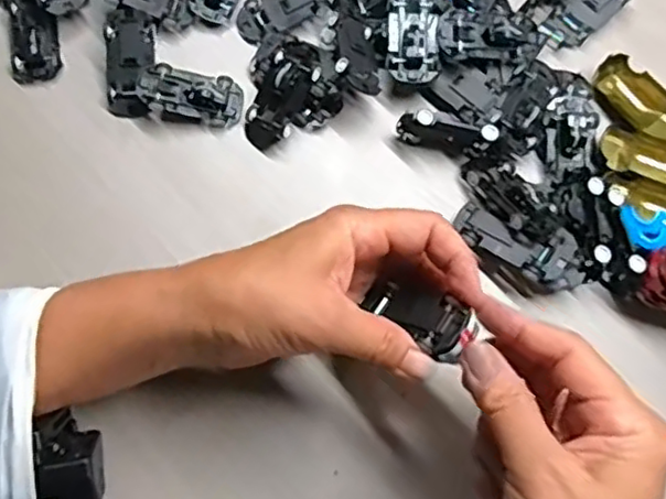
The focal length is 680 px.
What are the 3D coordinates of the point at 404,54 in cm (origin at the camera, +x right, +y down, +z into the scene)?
(4.3, -12.1, 41.6)

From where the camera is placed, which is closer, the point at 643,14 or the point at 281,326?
the point at 281,326

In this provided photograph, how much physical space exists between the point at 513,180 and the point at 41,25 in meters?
0.309

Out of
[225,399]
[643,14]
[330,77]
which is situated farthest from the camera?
[643,14]

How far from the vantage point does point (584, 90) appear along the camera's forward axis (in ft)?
1.446

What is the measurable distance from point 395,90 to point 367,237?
15.3 cm

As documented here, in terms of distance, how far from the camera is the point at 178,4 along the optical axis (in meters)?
0.424

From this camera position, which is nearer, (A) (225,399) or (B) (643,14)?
(A) (225,399)

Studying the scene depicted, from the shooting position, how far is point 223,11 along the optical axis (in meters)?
0.431

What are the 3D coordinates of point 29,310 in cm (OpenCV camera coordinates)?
(-14.1, 2.8, 31.2)

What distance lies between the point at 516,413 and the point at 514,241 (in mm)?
131

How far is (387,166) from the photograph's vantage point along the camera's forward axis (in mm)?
428

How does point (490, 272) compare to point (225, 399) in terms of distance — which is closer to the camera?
point (225, 399)

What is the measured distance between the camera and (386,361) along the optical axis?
317mm

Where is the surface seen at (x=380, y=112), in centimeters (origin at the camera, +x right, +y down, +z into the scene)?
(3.0, -8.8, 43.4)

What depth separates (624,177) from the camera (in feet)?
1.398

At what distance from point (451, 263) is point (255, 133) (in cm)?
15.5

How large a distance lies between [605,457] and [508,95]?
22.4 cm

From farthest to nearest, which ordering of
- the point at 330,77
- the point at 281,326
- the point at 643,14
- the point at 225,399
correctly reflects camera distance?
the point at 643,14 > the point at 330,77 > the point at 225,399 > the point at 281,326

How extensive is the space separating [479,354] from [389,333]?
0.039m

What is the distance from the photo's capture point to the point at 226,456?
0.366m

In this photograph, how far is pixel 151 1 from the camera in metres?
0.418

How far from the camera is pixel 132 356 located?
12.20 inches
